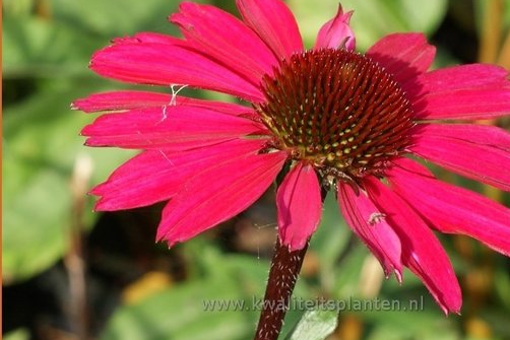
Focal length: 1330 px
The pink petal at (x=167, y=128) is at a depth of 23.3 centimetres.
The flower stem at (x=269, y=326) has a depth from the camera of 22.7 centimetres.
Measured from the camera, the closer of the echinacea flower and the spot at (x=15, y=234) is the echinacea flower.
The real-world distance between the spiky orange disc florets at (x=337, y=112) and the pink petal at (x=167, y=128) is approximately 3.3 centimetres.
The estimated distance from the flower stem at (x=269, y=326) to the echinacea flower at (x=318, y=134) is 3.7 centimetres.
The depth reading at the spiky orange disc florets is 24.6 centimetres.
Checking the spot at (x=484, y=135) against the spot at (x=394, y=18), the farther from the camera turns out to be the spot at (x=394, y=18).
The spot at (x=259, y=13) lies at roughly 25.9 centimetres from the camera.
